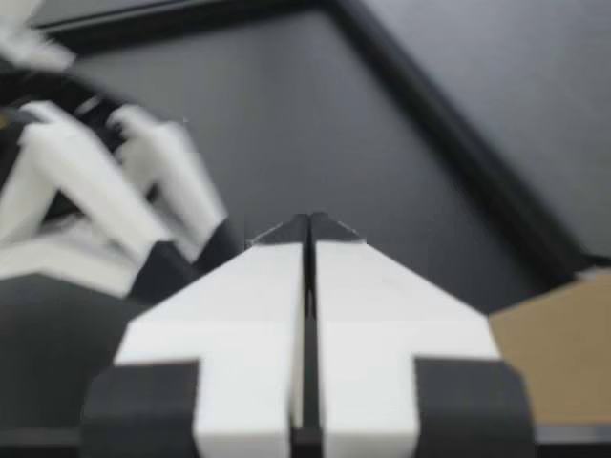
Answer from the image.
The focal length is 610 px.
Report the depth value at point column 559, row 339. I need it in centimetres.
25.6 cm
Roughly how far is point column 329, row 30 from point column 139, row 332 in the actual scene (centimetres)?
57.2 cm
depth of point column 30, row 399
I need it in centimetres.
35.6 cm
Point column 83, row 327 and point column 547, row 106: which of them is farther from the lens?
point column 547, row 106
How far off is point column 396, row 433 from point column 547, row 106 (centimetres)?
54.3 cm
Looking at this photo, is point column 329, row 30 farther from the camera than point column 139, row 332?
yes
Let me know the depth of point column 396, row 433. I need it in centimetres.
5.5 cm
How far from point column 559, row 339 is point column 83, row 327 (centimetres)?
28.1 cm
